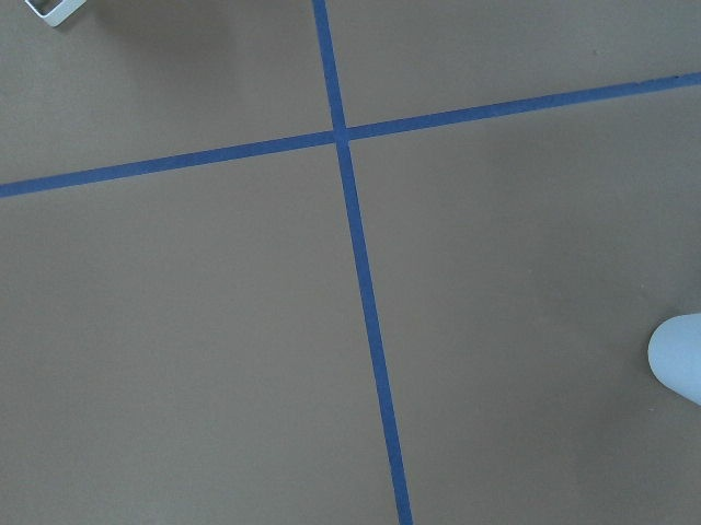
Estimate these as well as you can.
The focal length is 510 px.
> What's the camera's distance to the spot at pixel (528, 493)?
About 38.1 cm.
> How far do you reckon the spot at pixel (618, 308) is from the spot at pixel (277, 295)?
25.8 cm or so.
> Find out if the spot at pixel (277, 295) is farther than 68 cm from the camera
no
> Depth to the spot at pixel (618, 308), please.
That's 38.6 cm.
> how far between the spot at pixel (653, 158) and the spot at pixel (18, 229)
It comes to 48.8 cm.
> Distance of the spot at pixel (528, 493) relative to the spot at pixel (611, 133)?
Close to 28.1 cm.
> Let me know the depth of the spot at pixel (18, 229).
The depth is 38.5 cm.
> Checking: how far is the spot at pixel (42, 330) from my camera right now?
Around 38.2 cm.
